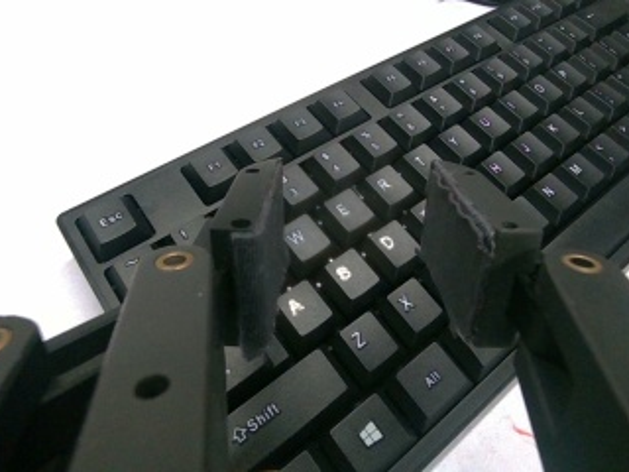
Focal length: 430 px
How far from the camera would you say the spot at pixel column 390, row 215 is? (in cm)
Its depth is about 14.9 cm.
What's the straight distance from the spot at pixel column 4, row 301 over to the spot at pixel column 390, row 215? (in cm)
They're about 13.2 cm apart.
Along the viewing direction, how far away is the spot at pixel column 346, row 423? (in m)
I'd say 0.113 m.
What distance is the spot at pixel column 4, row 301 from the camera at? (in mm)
The depth is 142 mm.
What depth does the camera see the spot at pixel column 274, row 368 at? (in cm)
That's 12.0 cm.
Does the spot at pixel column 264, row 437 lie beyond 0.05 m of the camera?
yes
